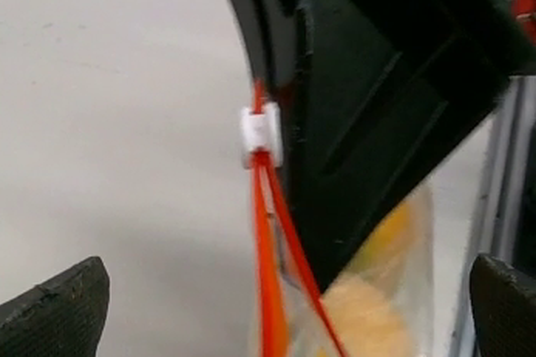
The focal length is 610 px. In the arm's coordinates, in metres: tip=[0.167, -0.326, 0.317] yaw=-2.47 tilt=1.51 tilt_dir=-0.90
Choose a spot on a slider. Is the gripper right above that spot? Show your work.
Slider: at (263, 138)
Where the gripper would land: (285, 321)
Offset right in the picture ≈ -0.006 m
Offset up in the picture ≈ 0.028 m
Picture right, in the arm's axes = (cos(yaw), sin(yaw)) = (cos(-2.47), sin(-2.47)) = (-0.783, -0.622)
Picture up, in the arm's axes = (-sin(yaw), cos(yaw)) = (0.622, -0.783)
Move = offset right * picture right + offset up * picture up = -0.006 * (-0.783, -0.622) + 0.028 * (0.622, -0.783) = (0.022, -0.018) m
Goal = tip + move = (0.167, -0.326) + (0.022, -0.018) = (0.189, -0.344) m
Distance to move = sqrt(0.022^2 + (-0.018)^2) = 0.028 m
Lined up (within 0.02 m)? 0.028 >= 0.02, so no
